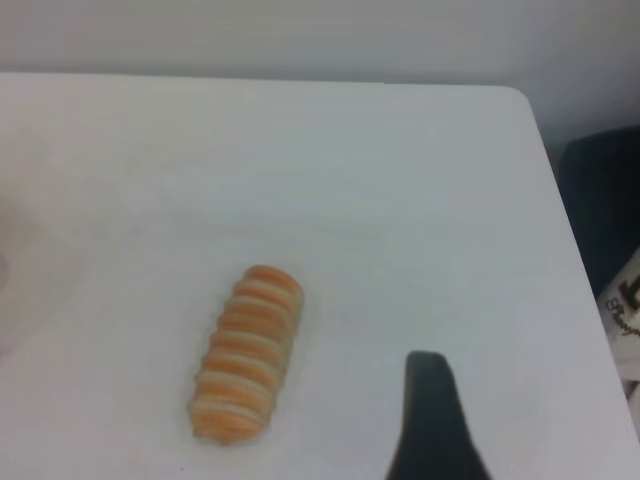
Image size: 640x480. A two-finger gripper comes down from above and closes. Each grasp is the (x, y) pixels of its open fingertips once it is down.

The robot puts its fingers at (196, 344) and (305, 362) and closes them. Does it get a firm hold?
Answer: Yes

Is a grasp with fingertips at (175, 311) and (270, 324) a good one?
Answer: No

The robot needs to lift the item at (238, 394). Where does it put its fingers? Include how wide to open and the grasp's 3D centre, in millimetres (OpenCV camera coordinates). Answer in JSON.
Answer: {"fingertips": [[198, 342], [300, 369]], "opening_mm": 84, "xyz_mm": [-52, 89, 485]}

